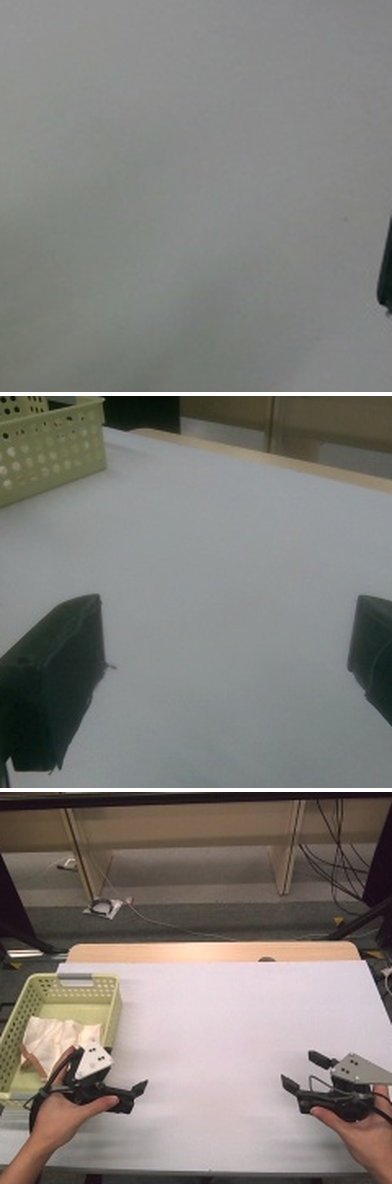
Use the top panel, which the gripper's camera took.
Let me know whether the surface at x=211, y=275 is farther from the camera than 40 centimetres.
No
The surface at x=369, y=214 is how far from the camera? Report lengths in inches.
Around 8.2 inches.
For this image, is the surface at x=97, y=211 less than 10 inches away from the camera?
Yes
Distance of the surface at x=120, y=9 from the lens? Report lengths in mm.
It's roughly 289 millimetres from the lens.
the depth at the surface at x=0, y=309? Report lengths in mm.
Roughly 170 millimetres from the viewpoint.
